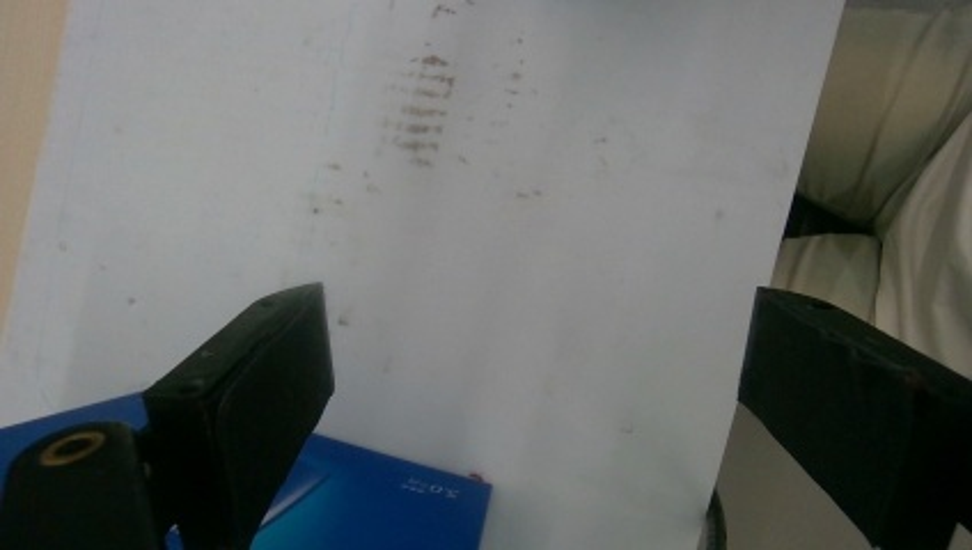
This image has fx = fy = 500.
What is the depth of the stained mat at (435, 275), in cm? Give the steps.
Physical size ≈ 51.9 cm
Edge pixels: (17, 275), (769, 275)
Size in the image = 769 - 17 = 752 px
Depth = focal length * physical size / size in the image = 500 * 51.9 / 752 = 34.5 cm
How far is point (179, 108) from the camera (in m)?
0.345
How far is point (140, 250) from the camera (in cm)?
34.9
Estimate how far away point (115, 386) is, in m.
0.353
